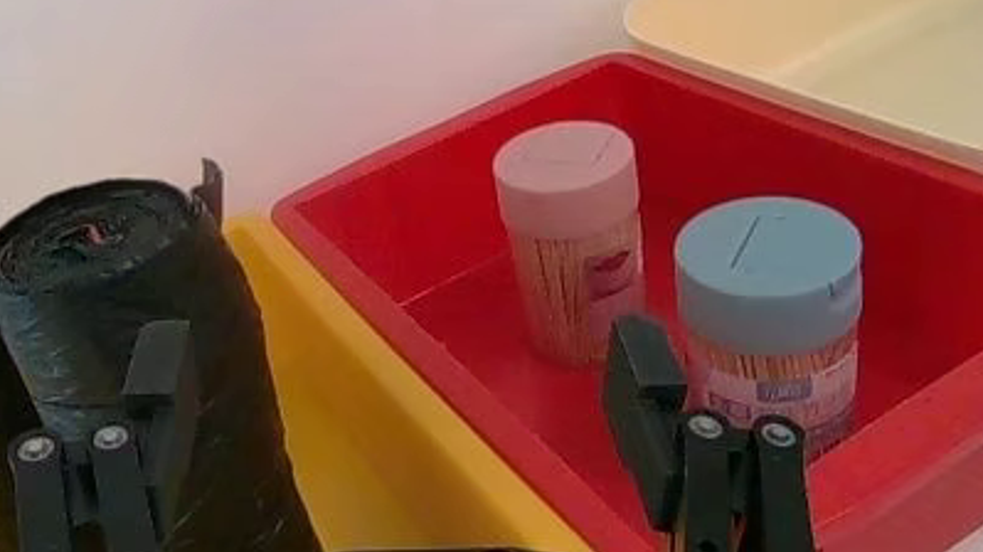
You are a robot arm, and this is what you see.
Quick check: width of the pink-lidded jar located at [567, 245]?
Options: 13 mm | 47 mm | 89 mm | 25 mm
47 mm
Tell me the distance from the viewpoint to the blue-lidded jar located at [767, 316].
Options: 257 mm | 59 mm | 158 mm | 97 mm
257 mm
Can you estimate how long the pink-lidded jar located at [567, 245] is?
Options: 90 mm | 152 mm
90 mm
